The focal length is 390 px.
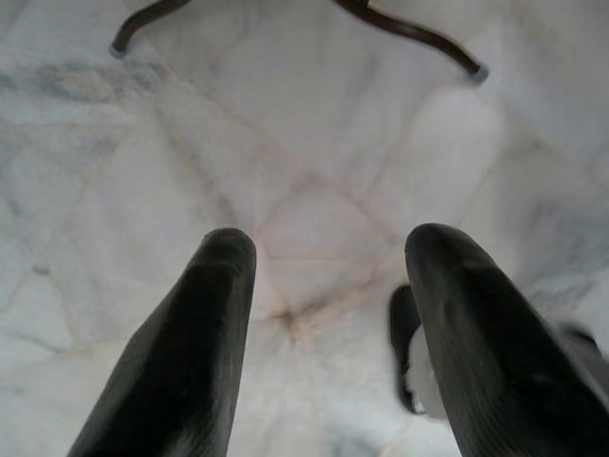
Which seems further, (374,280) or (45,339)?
(45,339)

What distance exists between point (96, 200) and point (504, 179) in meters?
0.687

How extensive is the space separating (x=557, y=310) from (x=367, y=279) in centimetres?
29.4

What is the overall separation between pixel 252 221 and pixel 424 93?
0.352 metres

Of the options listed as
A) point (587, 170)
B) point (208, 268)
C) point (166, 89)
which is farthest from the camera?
point (166, 89)

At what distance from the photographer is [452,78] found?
639mm

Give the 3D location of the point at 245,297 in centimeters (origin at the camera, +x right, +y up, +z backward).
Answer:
(-1.3, -1.5, -8.6)

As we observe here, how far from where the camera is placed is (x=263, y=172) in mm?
661

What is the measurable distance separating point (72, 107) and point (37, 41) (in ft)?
0.513

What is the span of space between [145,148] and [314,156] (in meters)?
0.297

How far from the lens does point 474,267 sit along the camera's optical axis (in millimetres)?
76

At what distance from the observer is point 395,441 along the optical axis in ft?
2.015

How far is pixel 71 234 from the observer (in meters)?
0.700

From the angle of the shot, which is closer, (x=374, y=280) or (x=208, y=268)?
(x=208, y=268)

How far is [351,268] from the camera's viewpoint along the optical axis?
63.5 cm

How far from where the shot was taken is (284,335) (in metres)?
0.643

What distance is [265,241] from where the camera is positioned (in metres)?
0.656

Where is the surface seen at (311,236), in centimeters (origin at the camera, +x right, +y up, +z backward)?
(1.2, -1.5, -64.6)

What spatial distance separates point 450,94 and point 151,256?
56.7 centimetres

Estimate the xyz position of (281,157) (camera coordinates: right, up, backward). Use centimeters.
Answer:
(-3.8, 11.6, -66.0)

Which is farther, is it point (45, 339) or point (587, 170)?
point (45, 339)

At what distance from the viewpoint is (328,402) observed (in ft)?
2.061

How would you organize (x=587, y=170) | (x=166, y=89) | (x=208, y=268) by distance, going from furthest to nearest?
(x=166, y=89) > (x=587, y=170) > (x=208, y=268)
